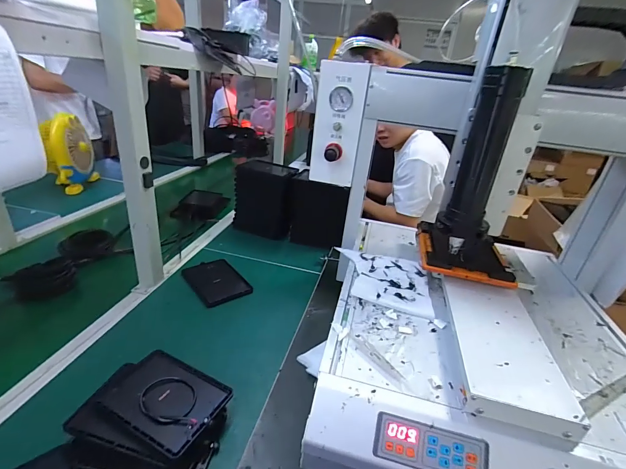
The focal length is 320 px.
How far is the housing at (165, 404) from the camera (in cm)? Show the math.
Opposite edges: (135, 363), (210, 424)
True size: about 14.3 cm
Size in pixels = sqrt((210 - 135)^2 + (424 - 363)^2) = 97 px
Depth = focal length * true size / size in pixels = 320 * 14.3 / 97 = 47.2 cm
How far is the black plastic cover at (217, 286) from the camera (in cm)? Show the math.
Opposite edges: (181, 271), (253, 290)
True size: about 18.4 cm
Size in pixels = sqrt((253 - 181)^2 + (290 - 271)^2) = 74 px
Depth = focal length * true size / size in pixels = 320 * 18.4 / 74 = 79.6 cm
